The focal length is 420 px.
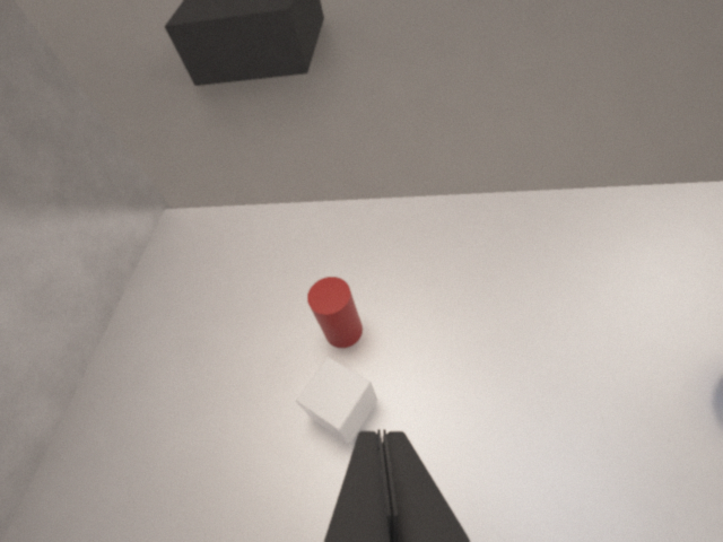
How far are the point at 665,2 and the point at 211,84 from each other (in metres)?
2.137

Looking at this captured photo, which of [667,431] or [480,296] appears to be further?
[480,296]

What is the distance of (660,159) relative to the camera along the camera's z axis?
4.397ft

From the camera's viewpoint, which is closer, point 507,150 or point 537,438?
point 537,438

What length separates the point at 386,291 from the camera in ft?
1.501

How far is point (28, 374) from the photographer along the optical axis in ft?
1.305

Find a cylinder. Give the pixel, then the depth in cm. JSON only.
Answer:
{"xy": [336, 312], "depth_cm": 36.9}

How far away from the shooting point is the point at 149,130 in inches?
76.47

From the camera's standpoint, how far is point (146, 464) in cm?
39.0

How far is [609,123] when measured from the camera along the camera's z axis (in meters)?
1.474

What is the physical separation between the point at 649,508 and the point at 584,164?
4.282 feet

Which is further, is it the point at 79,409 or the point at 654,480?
the point at 79,409

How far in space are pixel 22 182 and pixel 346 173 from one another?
121.5cm

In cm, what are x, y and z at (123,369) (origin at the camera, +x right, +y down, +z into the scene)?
(-25.9, 10.8, 45.4)

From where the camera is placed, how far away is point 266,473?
14.50 inches

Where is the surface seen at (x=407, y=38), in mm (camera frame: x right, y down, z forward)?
(224, -1137, 2046)

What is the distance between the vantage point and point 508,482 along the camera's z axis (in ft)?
1.097

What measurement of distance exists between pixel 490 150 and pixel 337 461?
1363 millimetres
